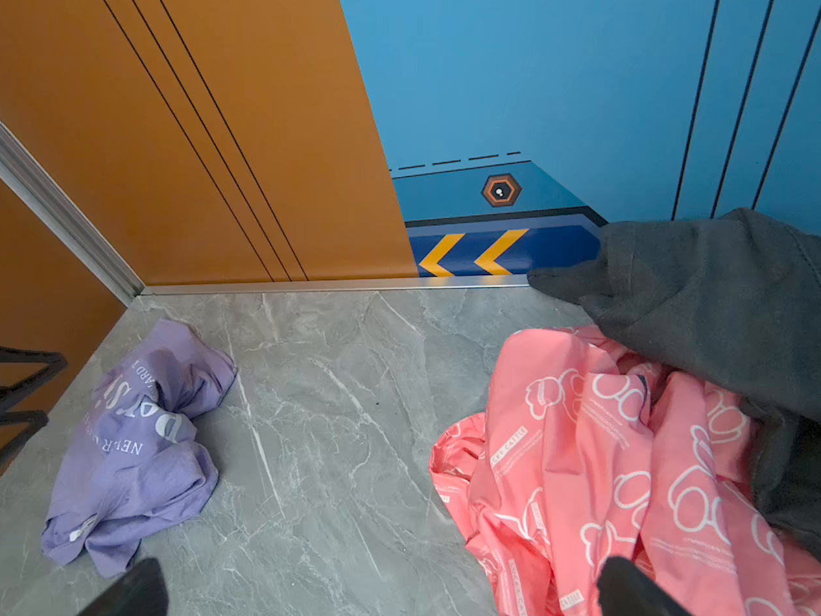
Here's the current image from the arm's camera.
Q1. Is a coral-pink cloth visible?
A1. yes

Q2. Locate the dark grey cloth and estimate the distance from the camera (cm). It may not be in the frame, in which case answer "not visible".
A2. (771, 330), 29.5 cm

